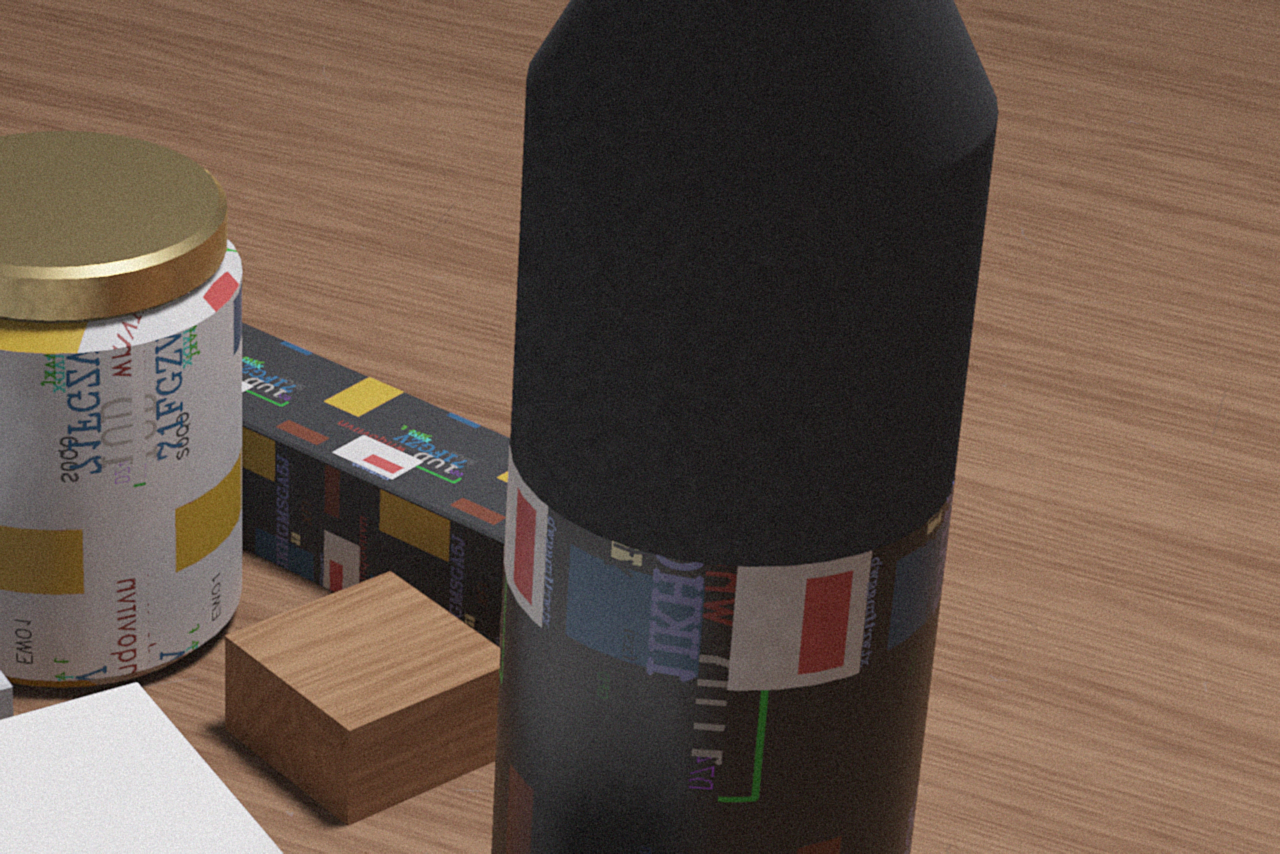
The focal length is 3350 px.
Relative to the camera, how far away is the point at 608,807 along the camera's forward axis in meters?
0.66

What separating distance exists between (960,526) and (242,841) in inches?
12.53

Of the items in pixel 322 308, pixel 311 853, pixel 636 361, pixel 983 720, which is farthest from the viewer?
pixel 322 308

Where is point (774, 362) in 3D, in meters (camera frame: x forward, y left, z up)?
(0.603, -0.024, 0.012)

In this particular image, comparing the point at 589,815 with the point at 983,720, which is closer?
the point at 589,815

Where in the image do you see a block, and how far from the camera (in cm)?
(364, 696), 80.6 cm

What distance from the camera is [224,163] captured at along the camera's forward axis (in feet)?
3.70

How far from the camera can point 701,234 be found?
59.2cm

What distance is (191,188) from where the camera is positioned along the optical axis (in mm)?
834

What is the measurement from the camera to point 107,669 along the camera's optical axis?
844 millimetres

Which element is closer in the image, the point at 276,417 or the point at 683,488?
the point at 683,488

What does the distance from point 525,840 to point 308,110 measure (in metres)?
0.54

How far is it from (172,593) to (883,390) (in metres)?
0.29

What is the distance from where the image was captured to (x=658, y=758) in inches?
25.46

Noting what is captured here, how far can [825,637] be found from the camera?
0.64 meters

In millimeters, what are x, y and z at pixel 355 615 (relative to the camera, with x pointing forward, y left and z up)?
(837, 71, -47)

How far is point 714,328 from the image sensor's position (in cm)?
60.0
